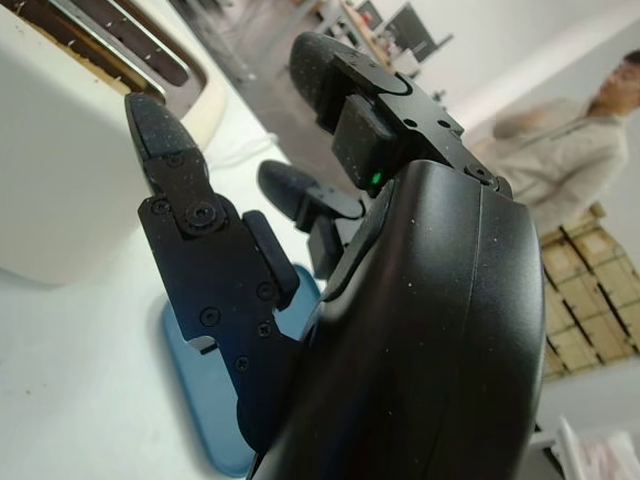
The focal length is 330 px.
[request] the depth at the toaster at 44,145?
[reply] 145 mm.
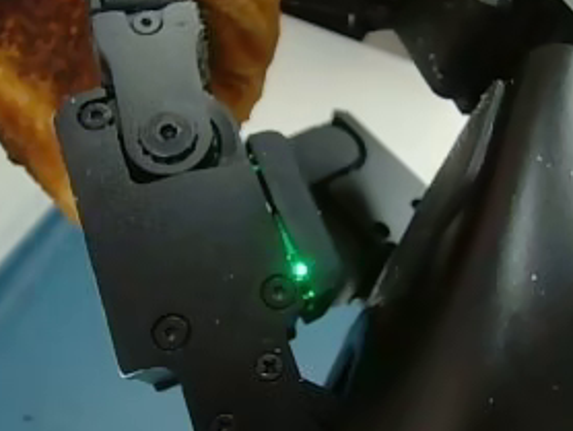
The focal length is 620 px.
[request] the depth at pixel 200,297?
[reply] 72 mm.
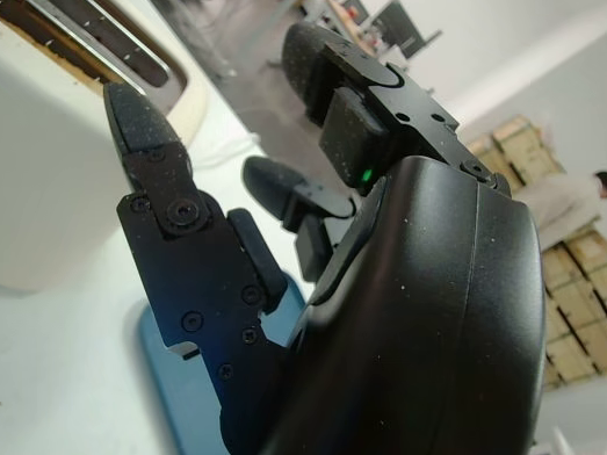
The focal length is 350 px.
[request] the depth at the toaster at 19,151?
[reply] 153 mm.
